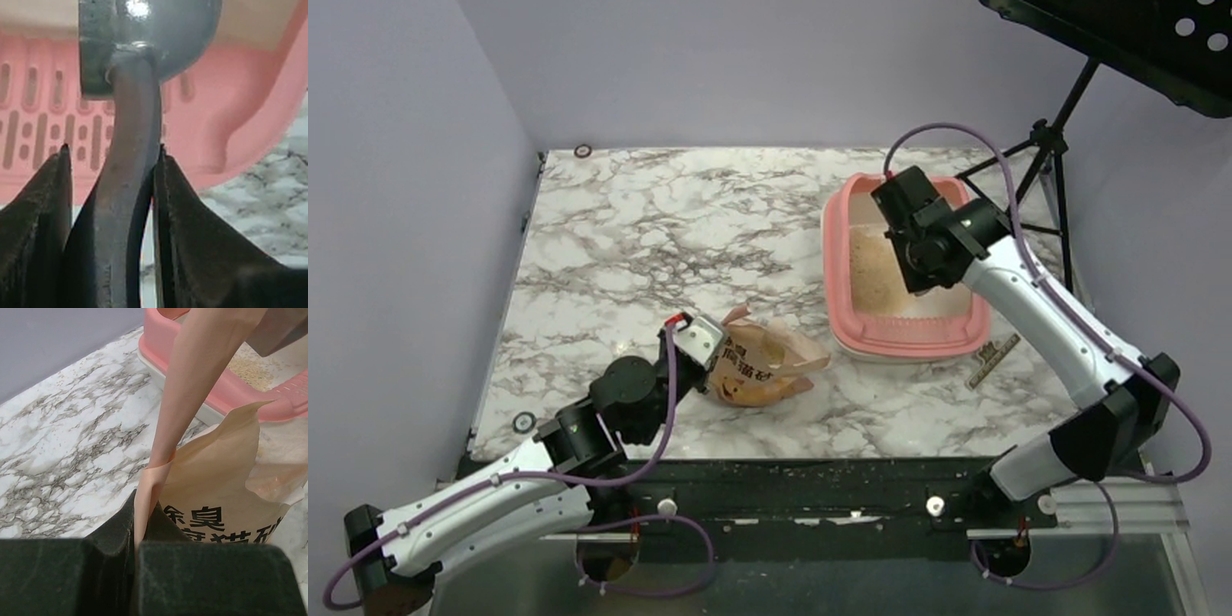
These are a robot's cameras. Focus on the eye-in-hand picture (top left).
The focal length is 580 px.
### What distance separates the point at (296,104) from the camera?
That's 28.9 cm.

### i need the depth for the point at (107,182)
Roughly 12.6 cm from the viewpoint.

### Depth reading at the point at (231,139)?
It's about 28.1 cm away.

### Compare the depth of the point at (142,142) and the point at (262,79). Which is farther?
The point at (262,79) is the more distant one.

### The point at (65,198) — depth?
Around 12.6 cm.

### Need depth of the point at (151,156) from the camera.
It's about 13.3 cm away.

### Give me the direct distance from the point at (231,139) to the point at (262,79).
Around 3.3 cm.

